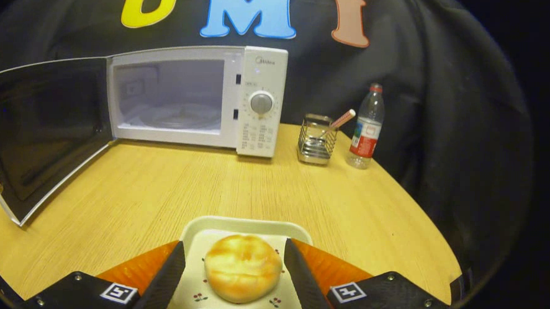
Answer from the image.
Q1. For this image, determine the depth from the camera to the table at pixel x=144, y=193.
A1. ~273 mm.

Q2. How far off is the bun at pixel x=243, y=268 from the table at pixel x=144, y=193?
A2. ~231 mm.

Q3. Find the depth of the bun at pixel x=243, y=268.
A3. ~141 mm.

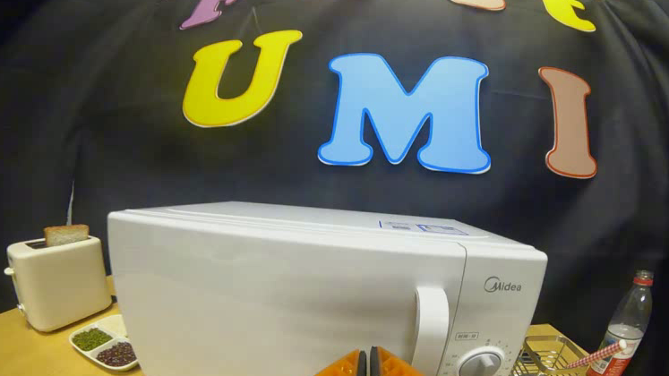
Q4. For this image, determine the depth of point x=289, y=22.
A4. ~648 mm.

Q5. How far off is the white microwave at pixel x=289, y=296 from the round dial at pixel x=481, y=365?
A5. ~160 mm.

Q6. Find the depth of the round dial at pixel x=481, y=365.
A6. ~162 mm.

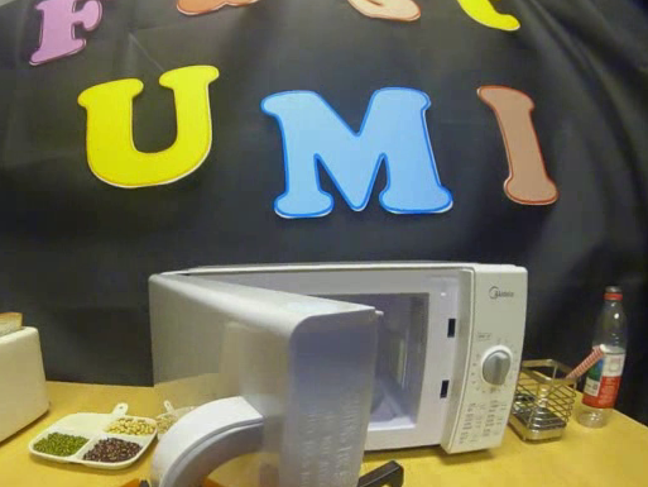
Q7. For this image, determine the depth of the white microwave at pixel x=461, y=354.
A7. ~421 mm.

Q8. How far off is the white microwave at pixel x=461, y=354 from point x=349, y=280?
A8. ~155 mm.

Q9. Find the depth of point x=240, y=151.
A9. ~771 mm.

